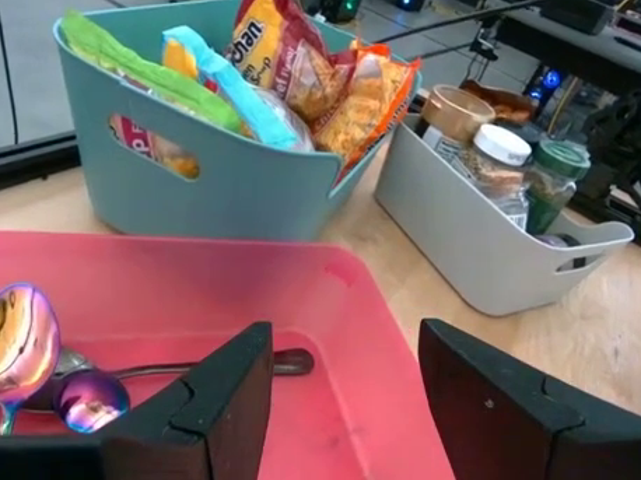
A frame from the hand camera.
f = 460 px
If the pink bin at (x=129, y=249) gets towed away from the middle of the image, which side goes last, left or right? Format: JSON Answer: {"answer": "right"}
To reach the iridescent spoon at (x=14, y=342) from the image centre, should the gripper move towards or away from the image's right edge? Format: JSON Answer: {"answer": "away from"}
